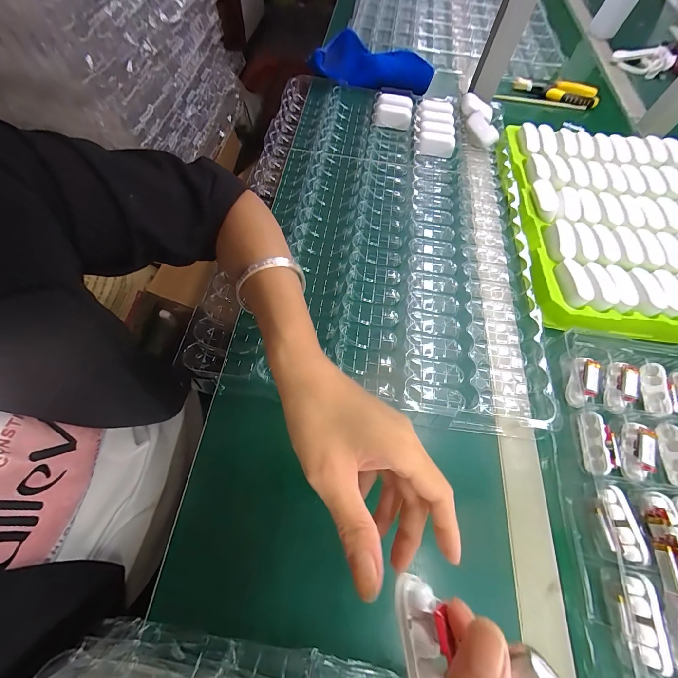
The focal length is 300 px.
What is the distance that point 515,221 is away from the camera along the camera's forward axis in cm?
42.6

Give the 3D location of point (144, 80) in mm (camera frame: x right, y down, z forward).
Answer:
(-395, -527, 619)

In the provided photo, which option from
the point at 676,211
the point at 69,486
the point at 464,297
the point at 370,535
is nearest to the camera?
the point at 370,535

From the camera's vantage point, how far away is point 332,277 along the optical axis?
1.281 ft

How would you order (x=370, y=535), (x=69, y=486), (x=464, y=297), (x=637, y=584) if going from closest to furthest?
1. (x=370, y=535)
2. (x=69, y=486)
3. (x=637, y=584)
4. (x=464, y=297)

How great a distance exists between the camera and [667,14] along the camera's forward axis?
2.847 ft

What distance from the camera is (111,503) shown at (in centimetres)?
29.2

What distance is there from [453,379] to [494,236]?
240 mm

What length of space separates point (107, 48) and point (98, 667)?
834 millimetres

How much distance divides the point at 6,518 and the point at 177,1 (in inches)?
37.83

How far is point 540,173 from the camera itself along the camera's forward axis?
0.462m

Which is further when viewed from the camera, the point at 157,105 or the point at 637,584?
the point at 157,105

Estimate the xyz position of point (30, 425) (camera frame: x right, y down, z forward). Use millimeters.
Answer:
(-199, 56, 196)

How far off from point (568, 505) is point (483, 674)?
0.248m

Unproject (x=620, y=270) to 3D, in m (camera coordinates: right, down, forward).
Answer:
(0.360, -0.088, 0.388)

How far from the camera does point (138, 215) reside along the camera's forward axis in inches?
8.76

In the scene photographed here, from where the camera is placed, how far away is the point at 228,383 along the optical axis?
316mm

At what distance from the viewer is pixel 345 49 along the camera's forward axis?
0.605m

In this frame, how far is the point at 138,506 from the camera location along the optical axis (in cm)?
31.4

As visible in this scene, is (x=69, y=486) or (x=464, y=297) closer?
(x=69, y=486)

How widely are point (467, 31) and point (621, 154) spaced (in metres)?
0.479

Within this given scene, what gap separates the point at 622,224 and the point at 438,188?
0.260 meters

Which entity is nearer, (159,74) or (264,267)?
(264,267)
